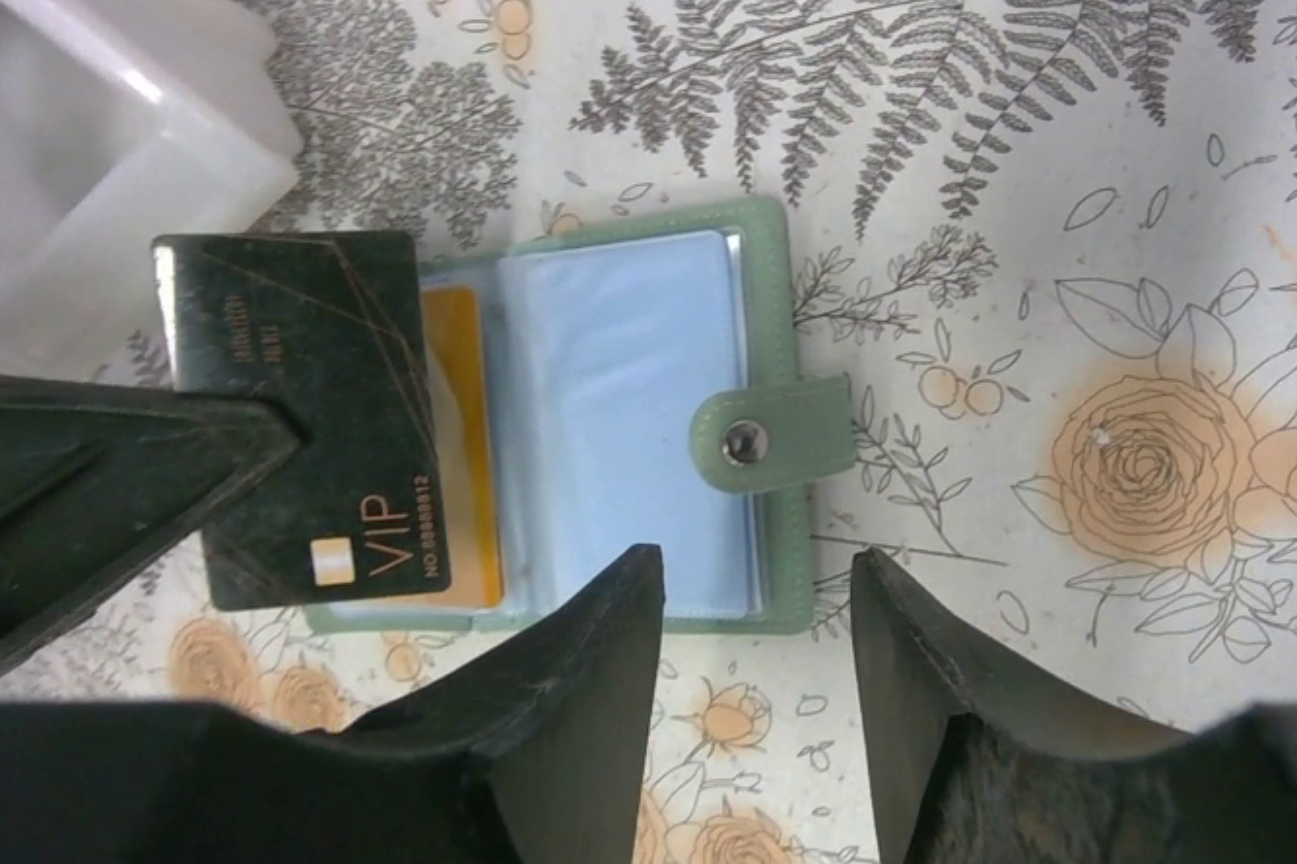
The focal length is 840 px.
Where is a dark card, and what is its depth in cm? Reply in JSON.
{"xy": [290, 309], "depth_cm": 18.8}
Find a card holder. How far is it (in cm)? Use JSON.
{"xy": [668, 435], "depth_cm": 20.7}
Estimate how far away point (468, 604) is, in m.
0.23
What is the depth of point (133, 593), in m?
0.28
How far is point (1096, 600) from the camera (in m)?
0.19
